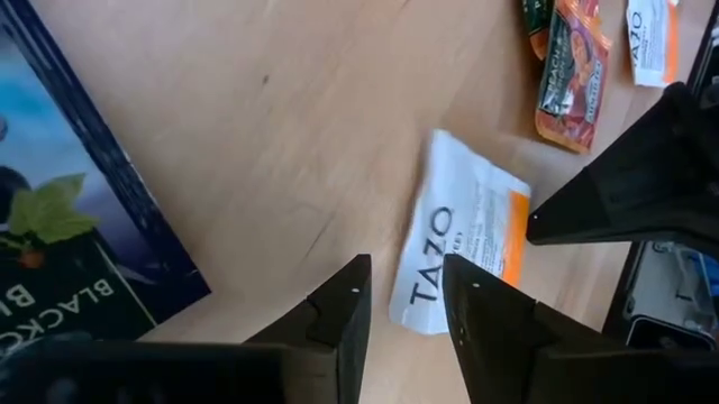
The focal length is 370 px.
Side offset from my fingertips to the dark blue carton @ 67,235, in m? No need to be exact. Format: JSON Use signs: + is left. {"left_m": 0.06}
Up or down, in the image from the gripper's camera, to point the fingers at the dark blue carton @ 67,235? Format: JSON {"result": "up"}
